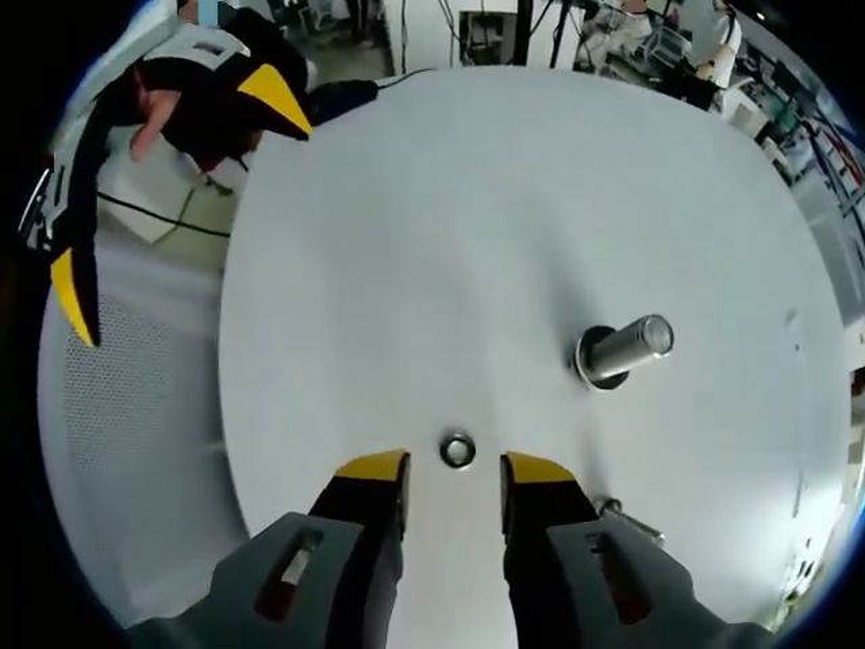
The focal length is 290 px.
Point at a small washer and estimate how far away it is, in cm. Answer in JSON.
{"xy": [457, 449], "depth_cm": 13.8}
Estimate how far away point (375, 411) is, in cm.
14.6
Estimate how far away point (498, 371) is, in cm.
14.9
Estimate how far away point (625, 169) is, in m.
0.191
